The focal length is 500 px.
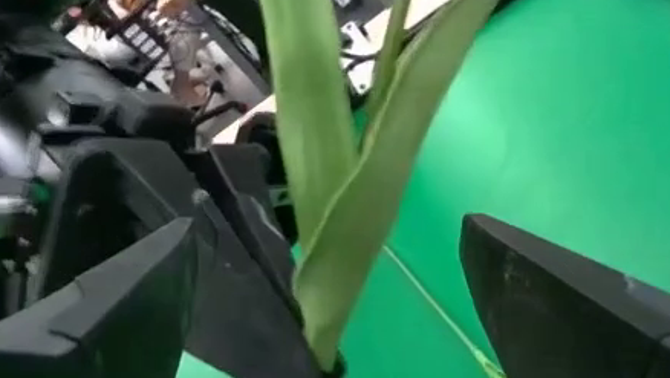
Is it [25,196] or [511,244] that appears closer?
[511,244]

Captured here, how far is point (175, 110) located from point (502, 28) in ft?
1.972

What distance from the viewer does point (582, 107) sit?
52.2cm

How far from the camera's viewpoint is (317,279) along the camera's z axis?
0.120m

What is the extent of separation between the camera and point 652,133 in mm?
467

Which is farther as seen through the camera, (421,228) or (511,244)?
(421,228)

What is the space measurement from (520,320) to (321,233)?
45 mm

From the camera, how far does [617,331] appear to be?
0.070 metres

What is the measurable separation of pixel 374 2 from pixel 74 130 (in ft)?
7.870

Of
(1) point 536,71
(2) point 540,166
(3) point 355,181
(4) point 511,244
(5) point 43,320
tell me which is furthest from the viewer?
(1) point 536,71

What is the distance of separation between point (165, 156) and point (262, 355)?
0.058 metres

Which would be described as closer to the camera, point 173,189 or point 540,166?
point 173,189

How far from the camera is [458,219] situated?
526mm

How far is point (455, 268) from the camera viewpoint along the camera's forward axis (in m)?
0.494

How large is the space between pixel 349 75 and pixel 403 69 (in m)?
0.654

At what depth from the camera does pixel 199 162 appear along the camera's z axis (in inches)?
5.64

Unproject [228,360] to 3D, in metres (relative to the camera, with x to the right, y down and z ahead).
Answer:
(-0.029, 0.046, 0.133)

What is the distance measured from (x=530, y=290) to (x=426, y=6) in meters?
0.753

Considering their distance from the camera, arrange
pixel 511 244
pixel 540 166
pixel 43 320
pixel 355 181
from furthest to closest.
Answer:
1. pixel 540 166
2. pixel 355 181
3. pixel 511 244
4. pixel 43 320

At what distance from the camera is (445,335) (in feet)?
1.513

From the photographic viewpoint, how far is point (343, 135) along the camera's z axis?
114 mm

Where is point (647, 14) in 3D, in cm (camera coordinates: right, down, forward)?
(32.2, -18.2, 54.3)

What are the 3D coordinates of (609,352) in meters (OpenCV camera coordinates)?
(0.036, 0.021, 0.071)
